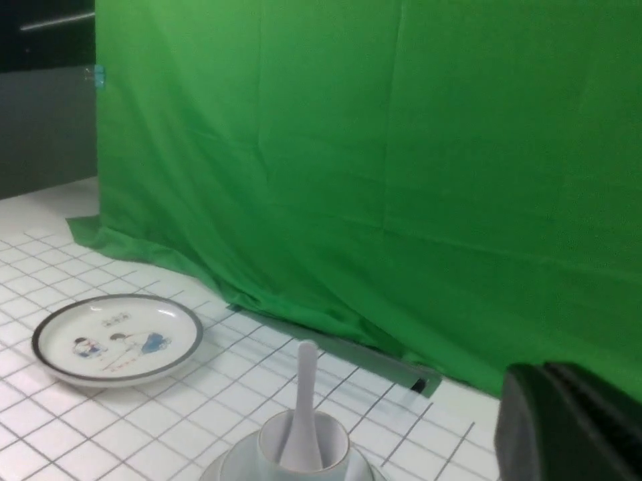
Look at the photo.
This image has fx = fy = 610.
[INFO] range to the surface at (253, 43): 29.6 inches
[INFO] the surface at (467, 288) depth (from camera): 27.0 inches
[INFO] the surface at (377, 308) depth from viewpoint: 29.6 inches
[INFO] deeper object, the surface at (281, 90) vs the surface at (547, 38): The surface at (281, 90)
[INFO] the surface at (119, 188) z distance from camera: 37.3 inches
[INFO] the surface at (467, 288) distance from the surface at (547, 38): 10.7 inches
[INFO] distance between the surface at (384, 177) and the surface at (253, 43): 9.3 inches
